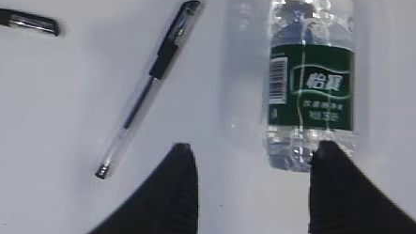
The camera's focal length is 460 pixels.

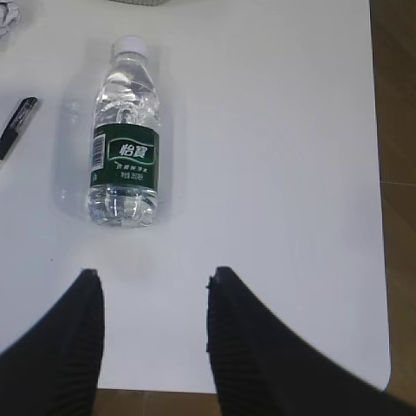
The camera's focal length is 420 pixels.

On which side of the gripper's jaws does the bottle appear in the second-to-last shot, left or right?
Right.
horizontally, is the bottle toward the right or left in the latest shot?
Left.
